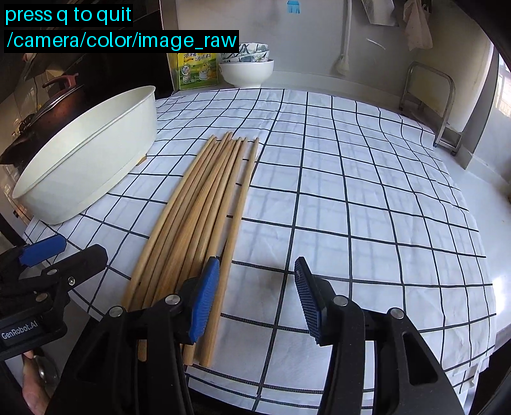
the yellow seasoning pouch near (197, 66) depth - 17 inches
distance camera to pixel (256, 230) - 6 inches
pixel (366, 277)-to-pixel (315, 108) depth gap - 7 inches
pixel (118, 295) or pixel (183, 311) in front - pixel (183, 311)
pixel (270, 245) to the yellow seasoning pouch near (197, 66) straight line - 23 inches
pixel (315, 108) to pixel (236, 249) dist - 12 inches
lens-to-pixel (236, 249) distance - 6 inches
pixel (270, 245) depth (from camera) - 6 inches
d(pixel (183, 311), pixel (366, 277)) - 5 inches
